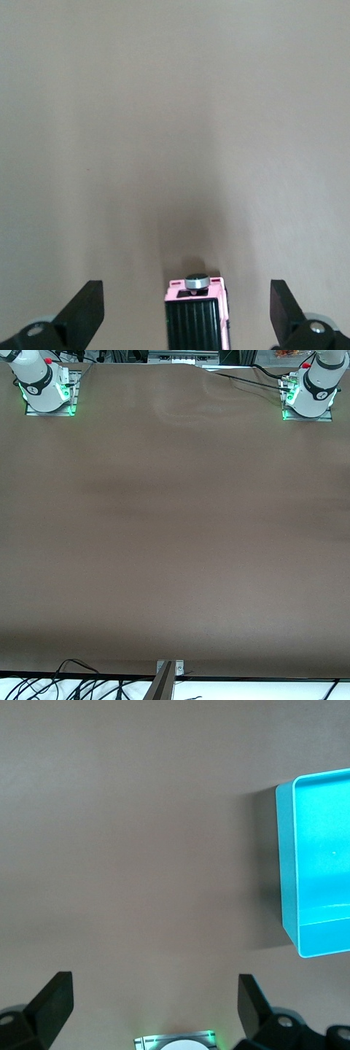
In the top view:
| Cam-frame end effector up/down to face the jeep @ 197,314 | down |
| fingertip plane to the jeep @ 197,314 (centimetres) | 3.6 |
